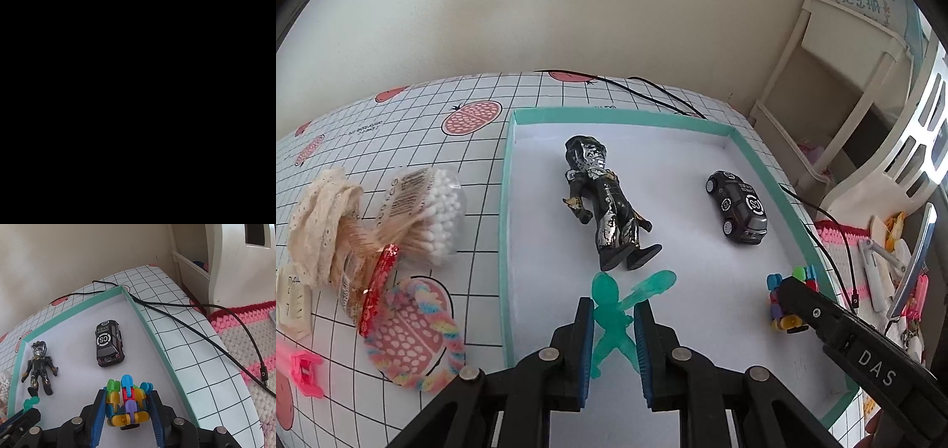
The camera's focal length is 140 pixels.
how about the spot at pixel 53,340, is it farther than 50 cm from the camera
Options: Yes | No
No
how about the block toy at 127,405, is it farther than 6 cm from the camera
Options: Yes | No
Yes
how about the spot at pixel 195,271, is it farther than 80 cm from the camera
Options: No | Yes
No
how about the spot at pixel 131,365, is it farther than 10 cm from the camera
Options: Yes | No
Yes
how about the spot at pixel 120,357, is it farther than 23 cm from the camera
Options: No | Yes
No
